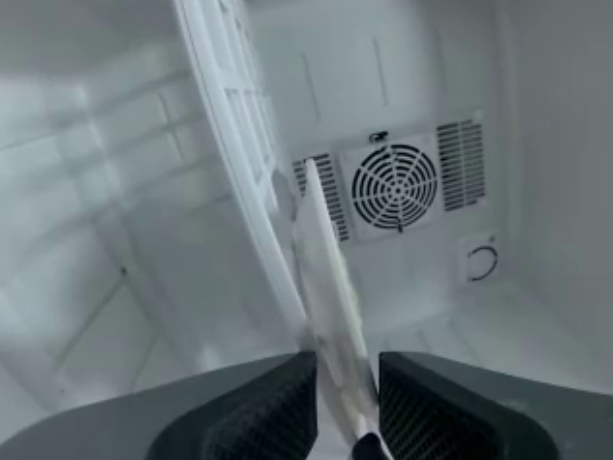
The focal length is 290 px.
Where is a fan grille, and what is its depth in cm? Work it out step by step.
Pixel: (397, 180)
Edges: (363, 218), (426, 155)
Apparent span = sqrt((426 - 363)**2 + (218 - 155)**2) = 89 px
Real span ~ 8.1 cm
Depth = focal length * real span / apparent span = 290 * 8.1 / 89 = 26.4 cm
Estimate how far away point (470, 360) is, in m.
0.26
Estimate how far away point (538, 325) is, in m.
0.27
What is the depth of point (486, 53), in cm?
23.1
